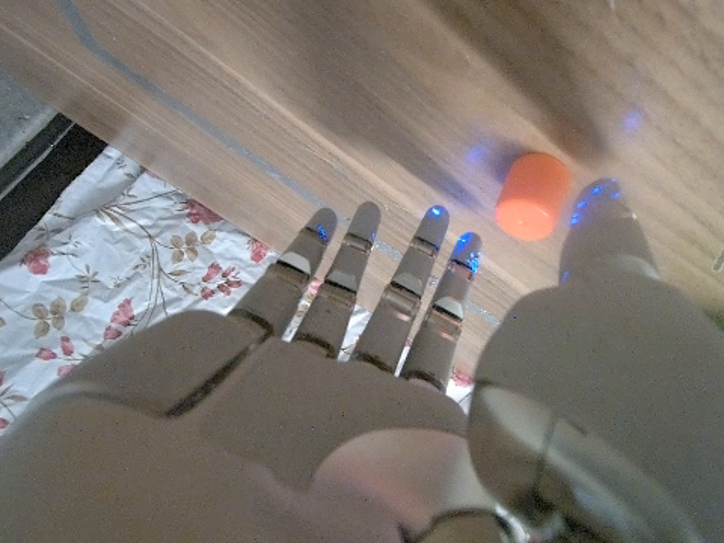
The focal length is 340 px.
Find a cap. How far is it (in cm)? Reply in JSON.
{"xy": [531, 192], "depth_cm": 14.0}
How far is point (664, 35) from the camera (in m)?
0.095
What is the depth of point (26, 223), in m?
0.456
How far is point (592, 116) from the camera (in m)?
0.123
